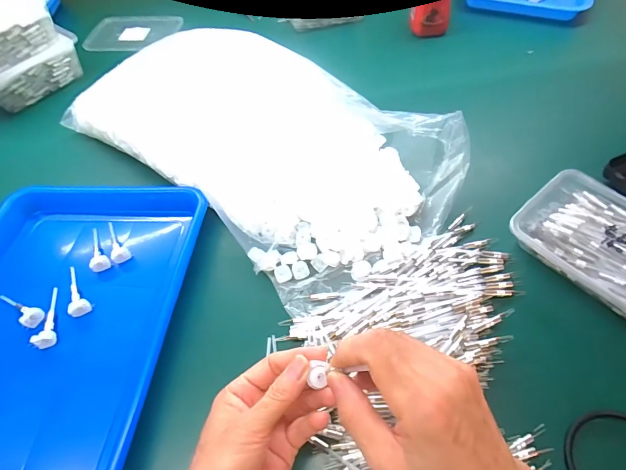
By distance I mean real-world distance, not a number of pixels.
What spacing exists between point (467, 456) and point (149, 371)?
0.270 meters

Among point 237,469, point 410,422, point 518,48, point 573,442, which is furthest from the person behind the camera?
point 518,48

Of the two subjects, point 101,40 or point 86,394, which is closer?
point 86,394

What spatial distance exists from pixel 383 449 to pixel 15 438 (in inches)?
12.85

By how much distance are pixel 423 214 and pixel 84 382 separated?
382 mm

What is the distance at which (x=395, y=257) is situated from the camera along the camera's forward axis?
1.288 feet

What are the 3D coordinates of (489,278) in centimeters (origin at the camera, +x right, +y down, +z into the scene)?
(17.9, 4.4, 37.1)

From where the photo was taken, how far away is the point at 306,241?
0.420 metres

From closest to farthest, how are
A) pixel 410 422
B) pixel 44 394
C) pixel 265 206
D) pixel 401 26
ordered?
pixel 410 422
pixel 44 394
pixel 265 206
pixel 401 26

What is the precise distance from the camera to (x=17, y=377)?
0.373 m

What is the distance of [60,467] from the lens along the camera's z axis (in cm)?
32.2

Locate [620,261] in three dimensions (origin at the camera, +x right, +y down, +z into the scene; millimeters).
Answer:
(294, 25, 342)

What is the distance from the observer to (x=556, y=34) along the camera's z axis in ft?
2.037

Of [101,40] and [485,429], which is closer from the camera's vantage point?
[485,429]

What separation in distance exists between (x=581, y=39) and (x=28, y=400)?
884mm

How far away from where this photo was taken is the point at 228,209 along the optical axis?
0.455 meters

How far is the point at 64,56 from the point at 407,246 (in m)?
0.648

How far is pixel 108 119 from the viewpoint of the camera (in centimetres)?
52.2

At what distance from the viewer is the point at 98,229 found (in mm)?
470

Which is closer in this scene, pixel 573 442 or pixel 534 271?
pixel 573 442

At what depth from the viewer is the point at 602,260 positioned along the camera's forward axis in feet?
1.138

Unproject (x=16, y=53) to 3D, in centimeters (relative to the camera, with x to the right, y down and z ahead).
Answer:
(-44.4, -27.3, 60.2)

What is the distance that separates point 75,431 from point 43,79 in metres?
0.572
